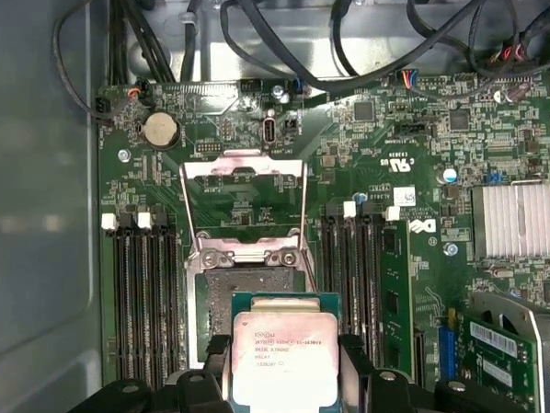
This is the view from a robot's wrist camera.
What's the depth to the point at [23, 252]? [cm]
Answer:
Estimated at 15.3cm.
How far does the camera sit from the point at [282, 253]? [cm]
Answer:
Looks like 21.4cm.
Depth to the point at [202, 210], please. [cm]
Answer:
I'd say 21.9cm.
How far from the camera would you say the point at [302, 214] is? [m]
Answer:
That's 0.215m.
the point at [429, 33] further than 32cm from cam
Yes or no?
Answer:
No
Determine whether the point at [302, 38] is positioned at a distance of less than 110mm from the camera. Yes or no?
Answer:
No
